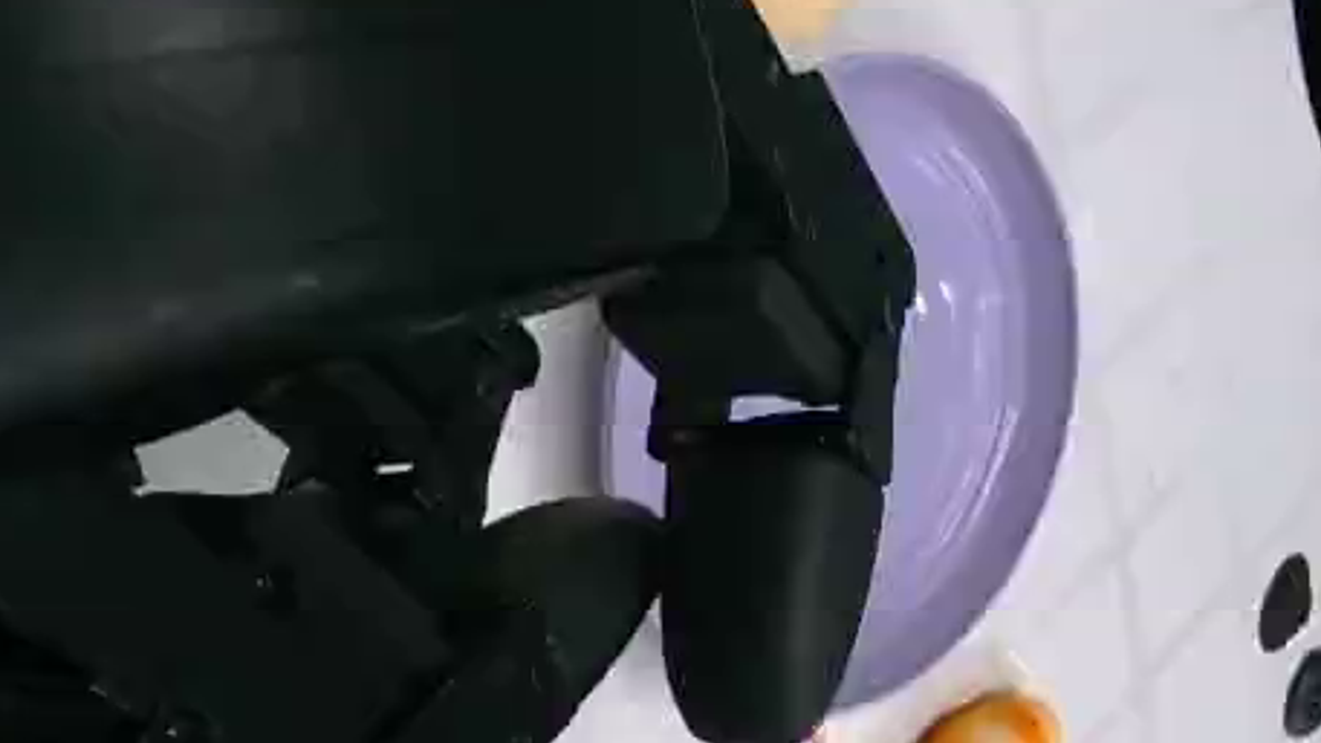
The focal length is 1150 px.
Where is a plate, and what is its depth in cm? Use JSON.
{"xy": [998, 371], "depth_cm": 39.5}
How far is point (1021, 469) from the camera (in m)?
0.41
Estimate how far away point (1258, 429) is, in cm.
56.4
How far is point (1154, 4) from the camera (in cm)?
43.0
